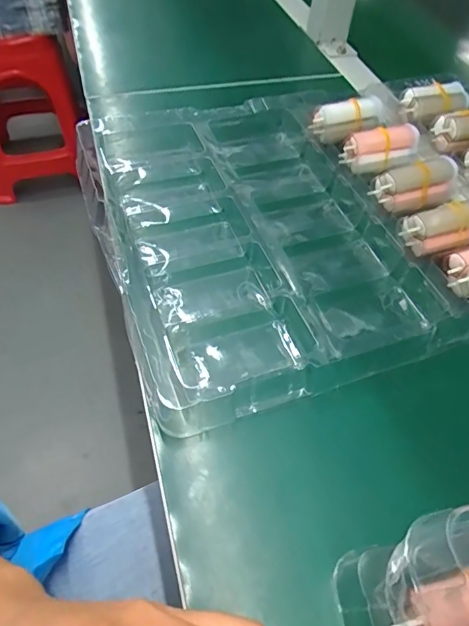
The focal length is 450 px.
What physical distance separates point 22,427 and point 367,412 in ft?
3.146

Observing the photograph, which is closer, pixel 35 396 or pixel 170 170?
pixel 170 170

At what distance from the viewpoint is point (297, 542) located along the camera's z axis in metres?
0.225

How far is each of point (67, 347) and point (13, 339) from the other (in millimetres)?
113

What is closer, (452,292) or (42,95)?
(452,292)

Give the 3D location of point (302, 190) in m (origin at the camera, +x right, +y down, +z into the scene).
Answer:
(0.059, -0.105, 0.386)

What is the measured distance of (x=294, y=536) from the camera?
0.742ft

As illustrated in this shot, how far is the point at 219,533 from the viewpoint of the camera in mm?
225

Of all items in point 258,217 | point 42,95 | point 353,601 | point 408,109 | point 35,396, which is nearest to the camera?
point 353,601

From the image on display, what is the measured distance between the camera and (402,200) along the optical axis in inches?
14.24

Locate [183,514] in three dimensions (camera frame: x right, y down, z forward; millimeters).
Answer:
(-26, 103, 229)

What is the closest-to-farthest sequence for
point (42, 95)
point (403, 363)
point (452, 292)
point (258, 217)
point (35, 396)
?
point (403, 363)
point (452, 292)
point (258, 217)
point (42, 95)
point (35, 396)

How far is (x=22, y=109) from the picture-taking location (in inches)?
36.50

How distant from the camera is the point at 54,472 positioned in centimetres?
101.8

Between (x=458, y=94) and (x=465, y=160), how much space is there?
0.335ft

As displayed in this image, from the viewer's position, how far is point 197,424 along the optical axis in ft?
0.846

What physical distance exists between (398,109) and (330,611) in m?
0.441

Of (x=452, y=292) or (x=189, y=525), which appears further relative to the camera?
(x=452, y=292)

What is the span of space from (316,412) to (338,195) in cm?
19.8

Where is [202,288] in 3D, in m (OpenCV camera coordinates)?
(-0.023, -0.018, 0.324)

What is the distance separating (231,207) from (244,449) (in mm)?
185

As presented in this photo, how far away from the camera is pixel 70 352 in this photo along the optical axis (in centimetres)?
101.3

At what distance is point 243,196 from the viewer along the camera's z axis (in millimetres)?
363
